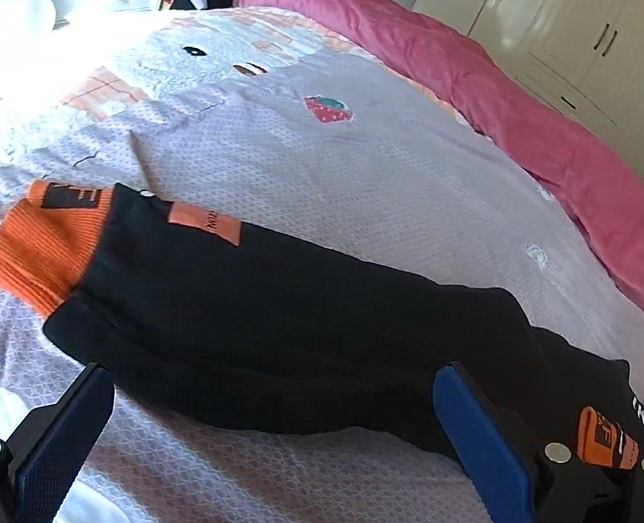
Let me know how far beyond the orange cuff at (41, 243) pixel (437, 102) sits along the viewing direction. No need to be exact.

The gap is 49 cm.

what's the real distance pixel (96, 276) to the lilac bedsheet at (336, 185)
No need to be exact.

~20 cm

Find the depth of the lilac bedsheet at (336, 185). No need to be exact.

I'd say 31 cm.

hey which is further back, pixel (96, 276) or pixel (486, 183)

Pixel (486, 183) is the farther one.

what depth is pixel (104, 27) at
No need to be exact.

It's roughly 39 cm from the lens.

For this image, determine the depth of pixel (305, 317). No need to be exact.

Roughly 20 cm from the viewpoint.

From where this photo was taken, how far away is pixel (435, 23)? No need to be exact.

Close to 127 cm.

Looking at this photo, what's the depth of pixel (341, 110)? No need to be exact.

About 41 cm.

